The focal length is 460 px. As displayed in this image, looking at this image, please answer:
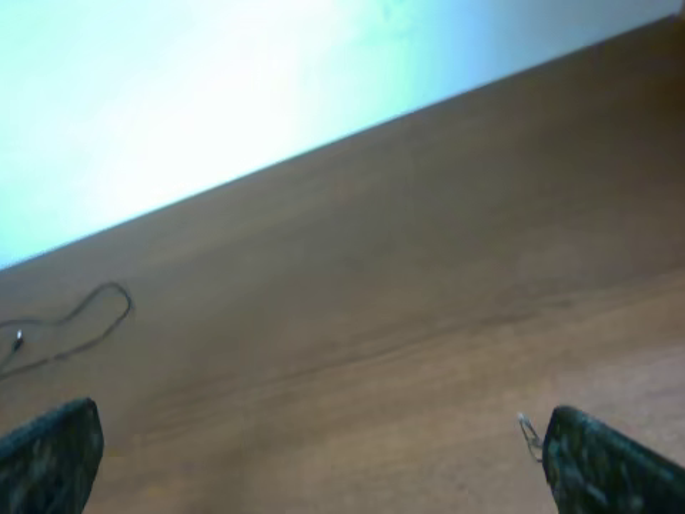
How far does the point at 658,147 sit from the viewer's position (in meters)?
0.55

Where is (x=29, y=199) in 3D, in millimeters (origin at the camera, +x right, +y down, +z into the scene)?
(-515, -95, 738)

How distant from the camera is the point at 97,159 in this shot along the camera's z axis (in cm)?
71.2

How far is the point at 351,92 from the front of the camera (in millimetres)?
710

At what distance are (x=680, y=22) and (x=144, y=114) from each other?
804 millimetres

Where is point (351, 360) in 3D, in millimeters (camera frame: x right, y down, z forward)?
(9, 107, 481)

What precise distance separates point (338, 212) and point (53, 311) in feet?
1.52

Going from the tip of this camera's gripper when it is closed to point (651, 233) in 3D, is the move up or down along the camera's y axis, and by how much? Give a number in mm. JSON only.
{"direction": "up", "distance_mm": 58}

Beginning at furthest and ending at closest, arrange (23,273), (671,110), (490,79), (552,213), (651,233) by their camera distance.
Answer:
1. (23,273)
2. (490,79)
3. (671,110)
4. (552,213)
5. (651,233)

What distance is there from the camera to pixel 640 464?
7.0 cm

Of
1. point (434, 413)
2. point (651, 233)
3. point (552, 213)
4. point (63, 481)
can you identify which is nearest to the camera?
point (63, 481)

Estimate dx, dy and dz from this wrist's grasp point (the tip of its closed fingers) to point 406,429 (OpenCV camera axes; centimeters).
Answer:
(6.0, 12.0, 32.4)

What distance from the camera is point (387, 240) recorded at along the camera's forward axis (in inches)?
22.81

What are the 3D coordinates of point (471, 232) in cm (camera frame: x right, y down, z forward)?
(15.1, -2.9, 54.8)

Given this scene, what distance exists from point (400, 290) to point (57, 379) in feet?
1.51

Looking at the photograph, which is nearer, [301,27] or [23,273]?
[301,27]

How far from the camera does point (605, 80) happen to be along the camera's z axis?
2.155 feet

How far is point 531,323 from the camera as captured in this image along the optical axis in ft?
1.48

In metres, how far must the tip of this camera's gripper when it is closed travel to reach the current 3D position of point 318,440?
0.37

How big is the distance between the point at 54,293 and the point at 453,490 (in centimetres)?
66.3

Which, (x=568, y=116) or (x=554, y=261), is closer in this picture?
(x=554, y=261)

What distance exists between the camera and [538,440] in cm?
38.1

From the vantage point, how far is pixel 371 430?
1.400 feet

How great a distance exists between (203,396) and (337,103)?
18.49 inches

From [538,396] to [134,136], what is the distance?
646 mm

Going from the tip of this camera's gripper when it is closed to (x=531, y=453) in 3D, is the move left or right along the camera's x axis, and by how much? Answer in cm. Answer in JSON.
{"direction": "right", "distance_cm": 15.5}

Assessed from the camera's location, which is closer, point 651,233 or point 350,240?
point 651,233
